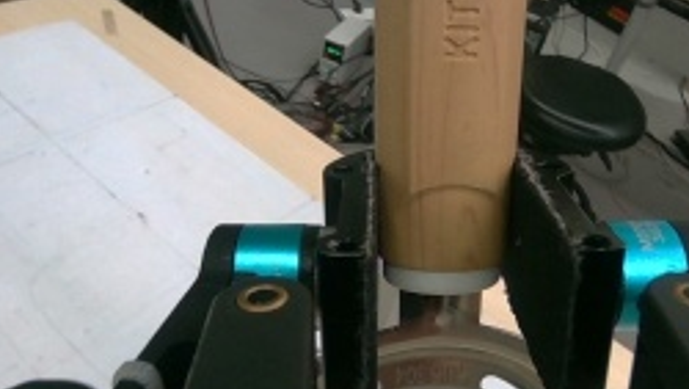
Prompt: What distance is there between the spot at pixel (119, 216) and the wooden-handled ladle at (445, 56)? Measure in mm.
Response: about 459 mm

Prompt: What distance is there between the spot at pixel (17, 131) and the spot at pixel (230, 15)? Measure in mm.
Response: about 1680 mm

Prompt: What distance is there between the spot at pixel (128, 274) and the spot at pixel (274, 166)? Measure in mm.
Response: about 175 mm

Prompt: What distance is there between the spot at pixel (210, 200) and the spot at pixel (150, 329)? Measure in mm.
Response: about 136 mm

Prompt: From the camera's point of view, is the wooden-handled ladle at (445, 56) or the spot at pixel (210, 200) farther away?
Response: the spot at pixel (210, 200)

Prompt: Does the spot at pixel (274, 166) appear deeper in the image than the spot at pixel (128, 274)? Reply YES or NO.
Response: YES

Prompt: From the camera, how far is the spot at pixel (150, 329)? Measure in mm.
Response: about 423 mm

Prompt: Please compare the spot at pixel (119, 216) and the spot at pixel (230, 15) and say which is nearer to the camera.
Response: the spot at pixel (119, 216)

